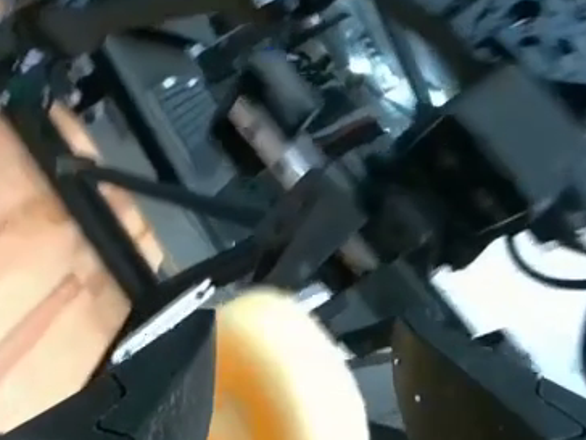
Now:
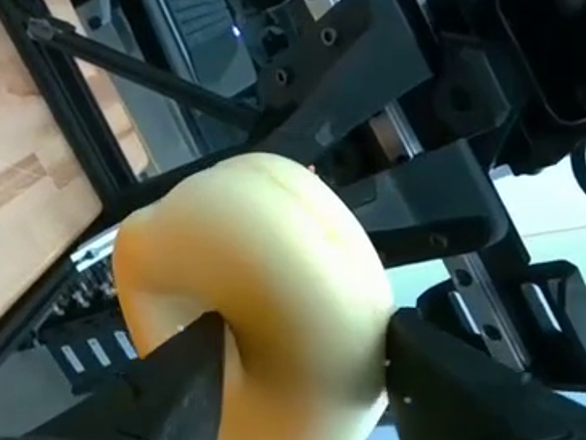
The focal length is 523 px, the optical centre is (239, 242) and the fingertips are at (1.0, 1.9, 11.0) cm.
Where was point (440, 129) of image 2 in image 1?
[387, 249]
